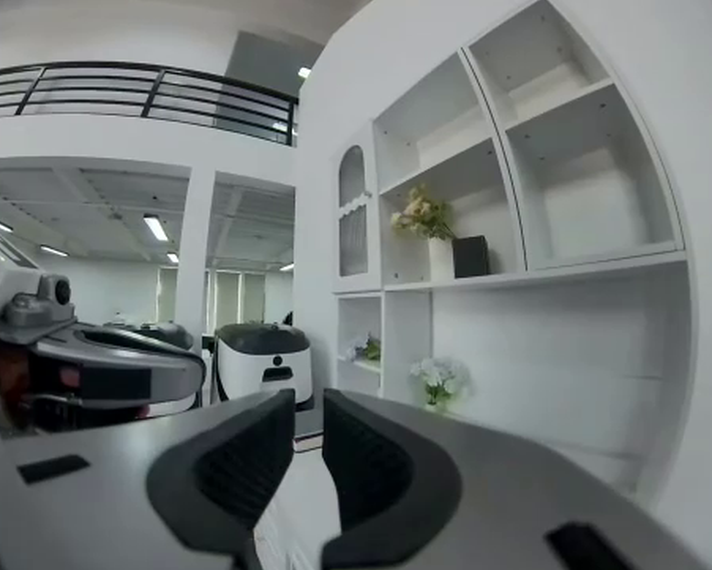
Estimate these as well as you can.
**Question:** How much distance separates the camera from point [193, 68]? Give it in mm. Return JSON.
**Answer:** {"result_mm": 1830}

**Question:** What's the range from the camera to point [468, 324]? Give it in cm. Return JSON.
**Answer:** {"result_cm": 79.0}

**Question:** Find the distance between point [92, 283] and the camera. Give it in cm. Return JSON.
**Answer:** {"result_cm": 392.8}

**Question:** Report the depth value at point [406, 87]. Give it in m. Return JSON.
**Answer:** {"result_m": 0.668}

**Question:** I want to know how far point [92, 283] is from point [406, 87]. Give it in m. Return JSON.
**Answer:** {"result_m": 7.723}

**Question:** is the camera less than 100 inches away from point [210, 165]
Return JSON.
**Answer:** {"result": true}

